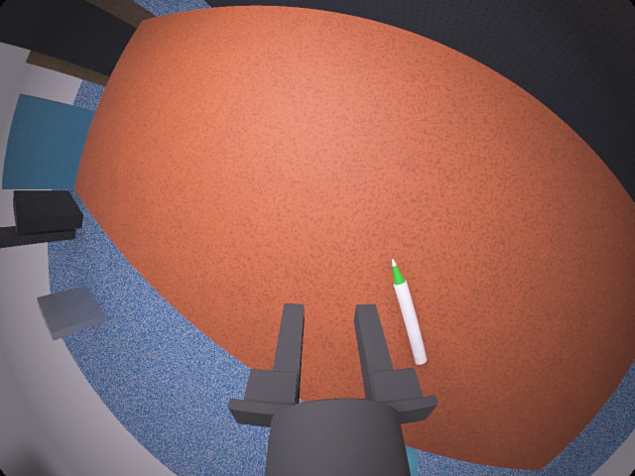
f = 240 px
Measured from the camera, the marker @ (409, 315) is 0.24 m away.
Measured from the camera, the spot at pixel (543, 341) is 0.21 m away.
Measured from the camera, the spot at pixel (492, 104) is 0.21 m away.
Measured from the camera, the spot at pixel (299, 183) is 0.28 m away.
Measured from the camera, the spot at pixel (482, 143) is 0.22 m away.
Measured from the camera, the spot at pixel (463, 462) is 0.98 m away.
Along the camera's viewing axis, the spot at pixel (216, 216) is 0.31 m out.
